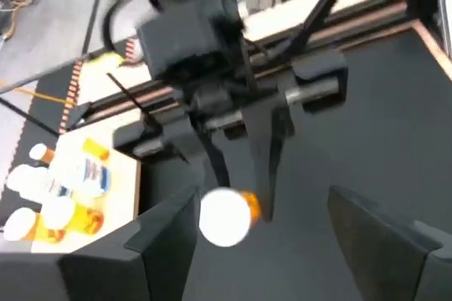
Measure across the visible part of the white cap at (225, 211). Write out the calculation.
Real span ≈ 2.7 cm
Endpoints: (225, 188), (225, 246)
Span in pixels = 246 − 188 = 58 px
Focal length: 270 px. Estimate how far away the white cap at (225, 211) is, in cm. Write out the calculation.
Distance = focal length × real span / span in pixels = 270 × 2.7 / 58 = 12.6 cm
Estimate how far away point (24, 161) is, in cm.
199.3
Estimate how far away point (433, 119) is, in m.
0.38
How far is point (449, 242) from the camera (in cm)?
6.2
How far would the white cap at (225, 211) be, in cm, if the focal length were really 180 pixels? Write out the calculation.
Distance = focal length × real span / span in pixels = 180 × 2.7 / 58 = 8.4 cm
